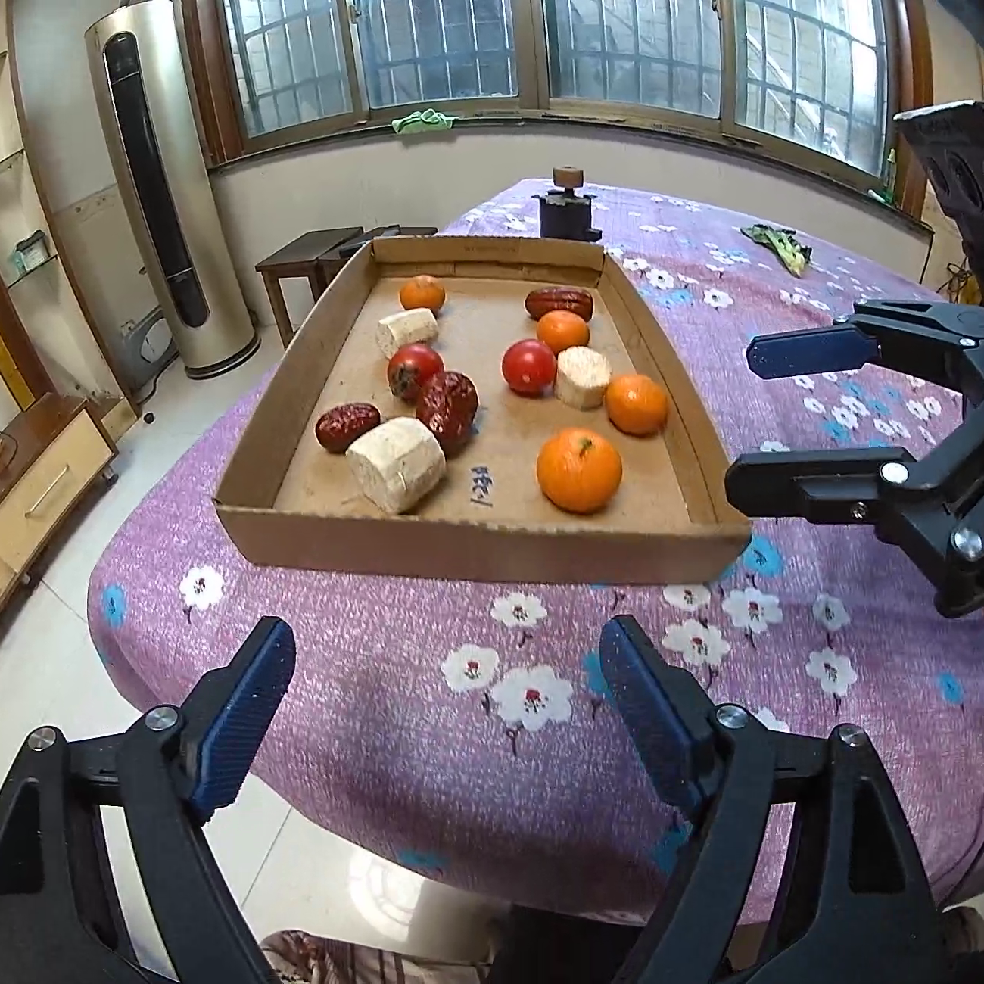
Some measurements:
Which object has the greater depth, the box or the red date seen at (349,421)?
the red date
How far does the orange seen at (576,462) lie from the point of view of this shot? No need to be exact.
roughly 7 in
i wonder if the orange seen at (576,462) is wider than 0.9 in
yes
Estimate how far the red date seen at (349,421) lies from the box seen at (273,517) in the physical scene. No need to be exact.
roughly 3 in
